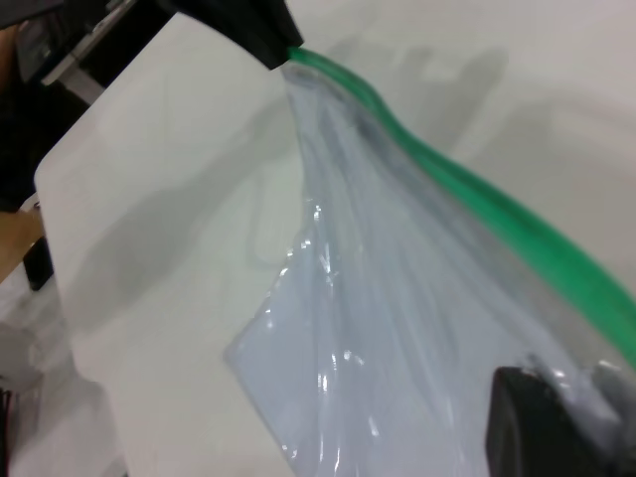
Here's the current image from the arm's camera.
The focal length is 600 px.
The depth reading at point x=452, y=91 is 42.0 centimeters.
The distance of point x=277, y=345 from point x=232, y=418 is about 5.6 centimeters.
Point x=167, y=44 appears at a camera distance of 76.2 centimeters.
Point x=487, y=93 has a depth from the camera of 40.0 centimeters.
